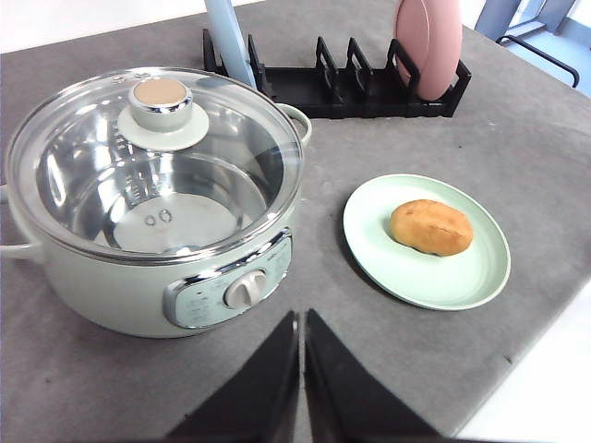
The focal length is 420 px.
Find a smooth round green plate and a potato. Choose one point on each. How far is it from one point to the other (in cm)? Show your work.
Smooth round green plate: at (463, 281), depth: about 49.4 cm
Potato: at (429, 226), depth: about 48.2 cm
Gap across the image: about 7.7 cm
Depth gap = 49.4 - 48.2 = 1.2 cm
Distance = sqrt(gap across the image^2 + depth gap^2) = sqrt(7.7^2 + 1.2^2) = 7.8 cm
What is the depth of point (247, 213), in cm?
46.2
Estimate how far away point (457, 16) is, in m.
0.56
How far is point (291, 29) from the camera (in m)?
0.85
